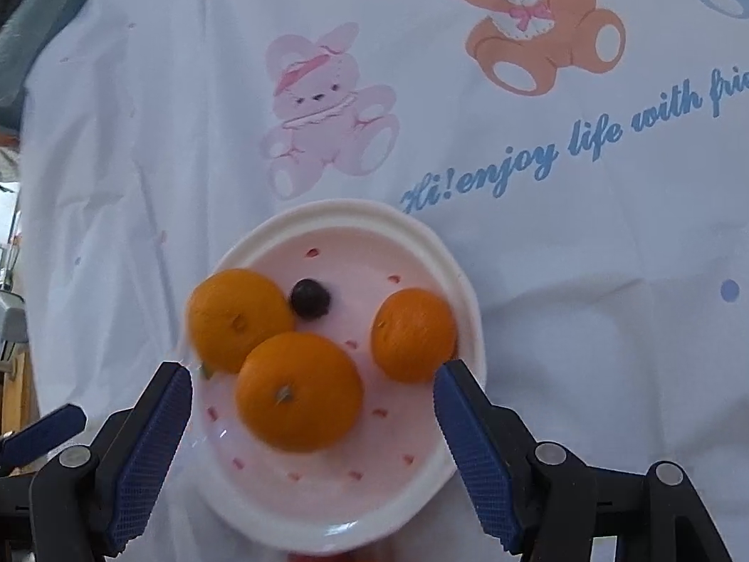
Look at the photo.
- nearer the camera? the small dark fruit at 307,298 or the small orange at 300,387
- The small orange, it seems.
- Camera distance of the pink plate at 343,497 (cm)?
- Somewhere near 20.4 cm.
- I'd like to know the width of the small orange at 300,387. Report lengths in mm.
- About 62 mm across.
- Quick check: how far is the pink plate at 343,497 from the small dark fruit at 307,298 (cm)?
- Estimated: 11.4 cm.
